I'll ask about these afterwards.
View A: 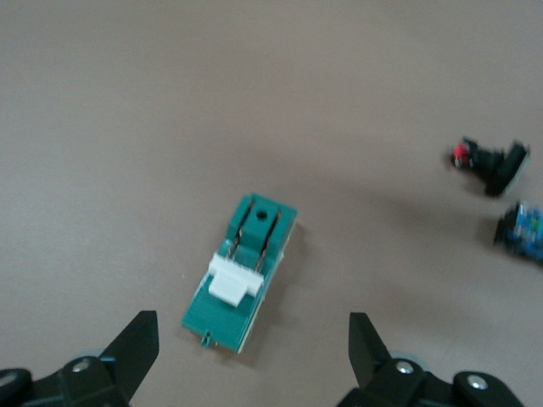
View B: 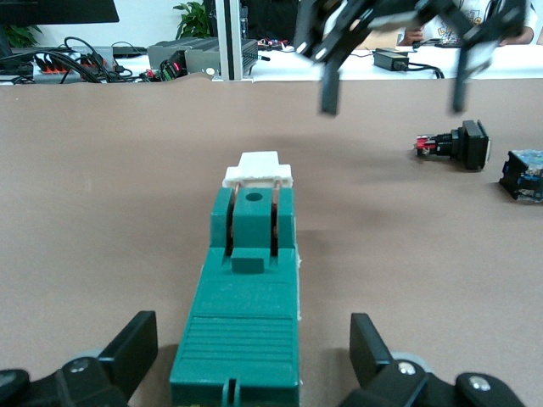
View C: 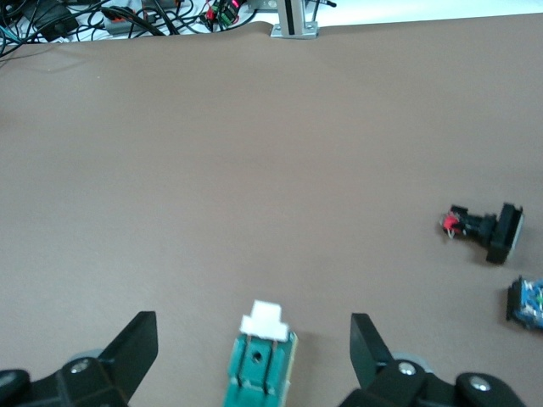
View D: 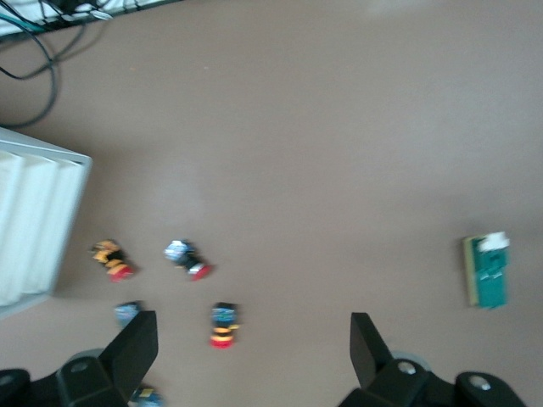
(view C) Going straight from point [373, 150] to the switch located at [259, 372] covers 289 millimetres.
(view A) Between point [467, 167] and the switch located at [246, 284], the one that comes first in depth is the switch located at [246, 284].
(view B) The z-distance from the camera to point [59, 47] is 722 millimetres.
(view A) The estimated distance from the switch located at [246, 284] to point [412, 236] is 169 millimetres.
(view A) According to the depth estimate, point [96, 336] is 242 millimetres from the camera.
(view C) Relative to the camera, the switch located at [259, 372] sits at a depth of 250 millimetres.
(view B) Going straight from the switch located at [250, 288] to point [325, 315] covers 51 millimetres.
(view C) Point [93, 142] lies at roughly 510 millimetres from the camera.
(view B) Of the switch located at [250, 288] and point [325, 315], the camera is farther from point [325, 315].
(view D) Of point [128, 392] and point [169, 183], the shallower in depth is point [128, 392].
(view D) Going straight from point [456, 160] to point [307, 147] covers 267 millimetres.
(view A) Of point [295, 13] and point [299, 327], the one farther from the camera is point [295, 13].
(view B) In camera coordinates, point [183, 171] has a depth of 307 millimetres.
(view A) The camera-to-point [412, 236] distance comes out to 301 millimetres.
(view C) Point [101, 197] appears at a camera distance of 444 millimetres.
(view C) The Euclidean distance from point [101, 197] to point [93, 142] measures 121 millimetres.
